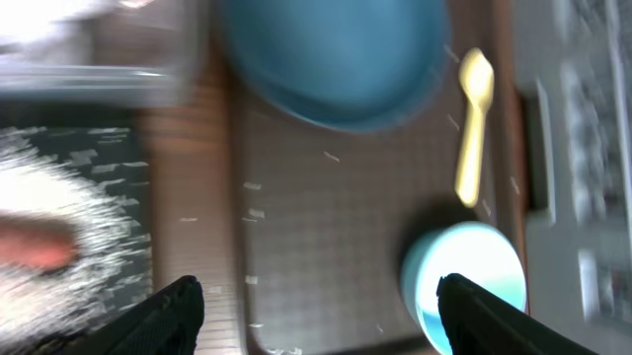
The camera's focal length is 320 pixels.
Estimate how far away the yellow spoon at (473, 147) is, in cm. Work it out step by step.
Real size ~ 18.1 cm
Opposite edges: (471, 206), (477, 49)
Size in the image = sqrt((477 - 471)**2 + (206 - 49)**2) = 157 px
Depth = focal length * real size / size in the image = 320 * 18.1 / 157 = 36.9 cm
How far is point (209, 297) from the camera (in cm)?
27.0
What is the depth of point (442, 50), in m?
0.294
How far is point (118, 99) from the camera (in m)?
0.236
